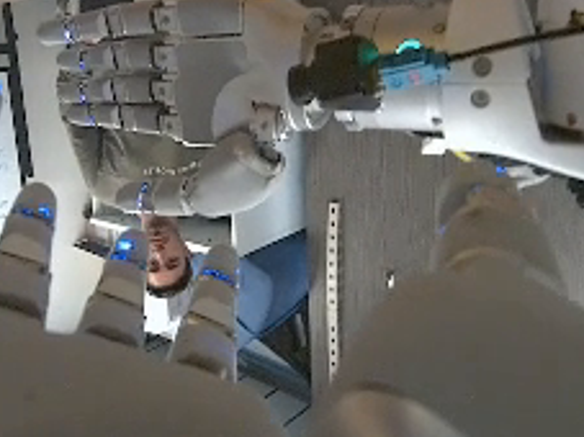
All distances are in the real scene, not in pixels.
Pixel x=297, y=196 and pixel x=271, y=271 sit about 0.30 m from each other.
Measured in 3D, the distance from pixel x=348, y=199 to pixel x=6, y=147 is 1.28 m.
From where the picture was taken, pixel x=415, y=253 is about 1.97 m away.
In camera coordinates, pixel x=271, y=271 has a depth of 2.06 m.
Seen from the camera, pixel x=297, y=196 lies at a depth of 2.18 m.
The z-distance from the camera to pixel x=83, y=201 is 2.58 m.
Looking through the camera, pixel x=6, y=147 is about 2.02 m away.
